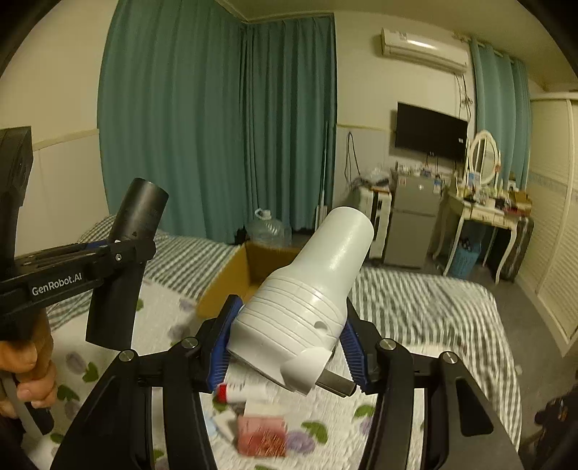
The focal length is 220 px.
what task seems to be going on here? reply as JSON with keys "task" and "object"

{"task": "holding an object in the gripper above a table", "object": "white cylindrical bottle-like item"}

Which is closest to the camera between the thing at <242, 392> and the white flask at <314, 289>?

The white flask.

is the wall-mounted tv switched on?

No, its screen is dark

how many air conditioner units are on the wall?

One

will need to grip the white flask at <314, 289>, how wide is it
In inches, please.

1.5 in.

